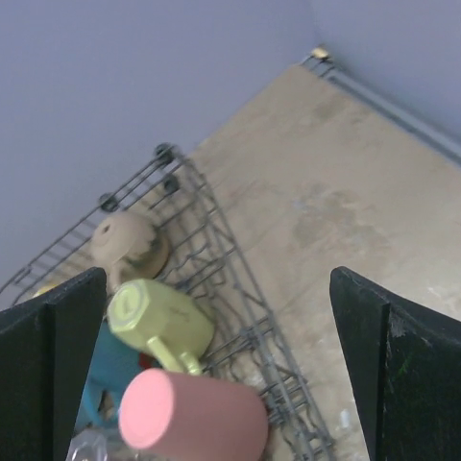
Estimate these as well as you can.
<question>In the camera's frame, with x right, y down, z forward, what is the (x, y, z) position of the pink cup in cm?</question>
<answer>(-3.2, 13.9, 28.7)</answer>
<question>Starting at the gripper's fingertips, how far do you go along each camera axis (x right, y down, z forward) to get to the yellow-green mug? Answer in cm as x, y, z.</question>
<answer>(-6.5, 7.2, 24.6)</answer>
